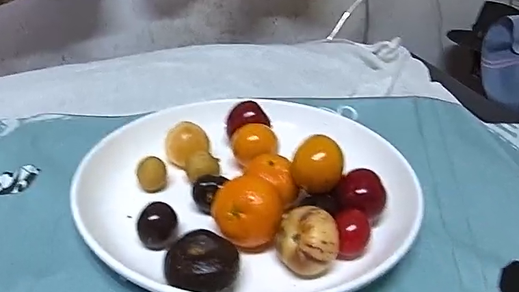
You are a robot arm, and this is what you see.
Is a finger opening of 0.02 m too small for the speckled pale fruit located at [307, 242]? (Y/N)
Y

On the image's horizontal axis, does the speckled pale fruit located at [307, 242] fall left or right of the white plate located at [389, 258]?
left

